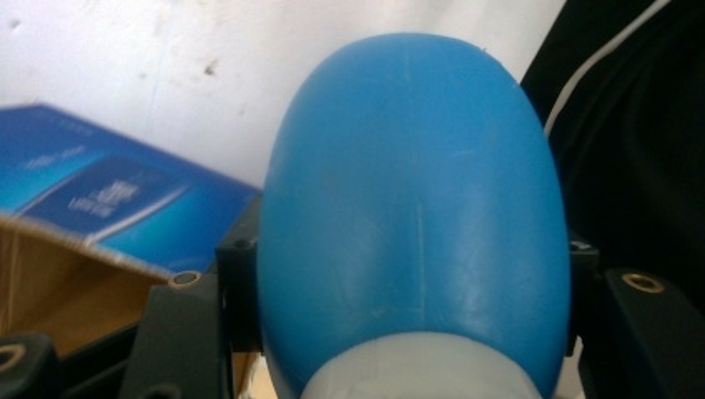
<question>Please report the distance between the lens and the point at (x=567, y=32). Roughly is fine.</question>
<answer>41 centimeters.</answer>
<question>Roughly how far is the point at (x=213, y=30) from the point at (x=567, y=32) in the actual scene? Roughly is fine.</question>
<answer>38 centimeters.</answer>
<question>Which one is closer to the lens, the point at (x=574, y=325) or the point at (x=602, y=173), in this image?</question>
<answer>The point at (x=574, y=325).</answer>
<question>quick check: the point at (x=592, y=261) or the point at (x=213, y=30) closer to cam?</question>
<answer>The point at (x=592, y=261).</answer>
